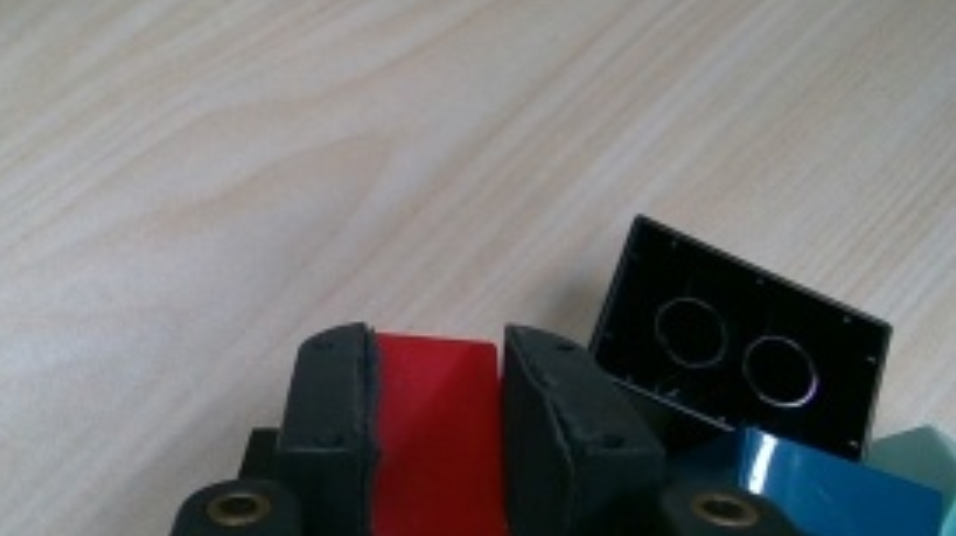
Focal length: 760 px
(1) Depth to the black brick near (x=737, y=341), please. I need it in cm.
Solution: 12.9 cm
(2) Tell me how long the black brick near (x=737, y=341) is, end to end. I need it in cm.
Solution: 4.8 cm
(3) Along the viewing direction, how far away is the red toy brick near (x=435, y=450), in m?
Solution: 0.106 m
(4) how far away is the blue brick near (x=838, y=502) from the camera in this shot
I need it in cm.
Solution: 11.0 cm
